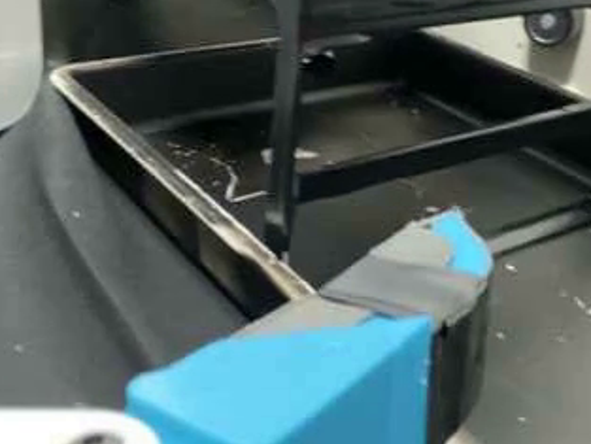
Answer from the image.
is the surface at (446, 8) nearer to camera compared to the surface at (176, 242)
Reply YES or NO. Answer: YES
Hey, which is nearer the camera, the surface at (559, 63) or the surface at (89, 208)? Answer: Of the surface at (559, 63) and the surface at (89, 208), the one in front from the camera's view is the surface at (89, 208).
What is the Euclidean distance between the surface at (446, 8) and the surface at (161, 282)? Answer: The distance separating the surface at (446, 8) and the surface at (161, 282) is roughly 0.173 m.
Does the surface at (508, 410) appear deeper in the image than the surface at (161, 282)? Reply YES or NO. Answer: NO
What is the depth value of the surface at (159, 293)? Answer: Seen from the camera, the surface at (159, 293) lies at a depth of 0.376 m.
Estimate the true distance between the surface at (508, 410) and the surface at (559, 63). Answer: From the surface at (508, 410) to the surface at (559, 63) it is 0.379 m.
